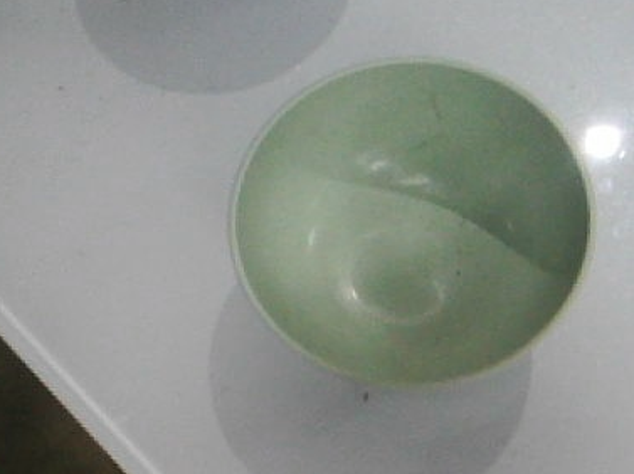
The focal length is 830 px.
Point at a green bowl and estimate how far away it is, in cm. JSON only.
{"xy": [412, 214], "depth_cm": 36.7}
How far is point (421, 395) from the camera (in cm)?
34.9
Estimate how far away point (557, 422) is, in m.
0.34
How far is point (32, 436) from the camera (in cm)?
113.7
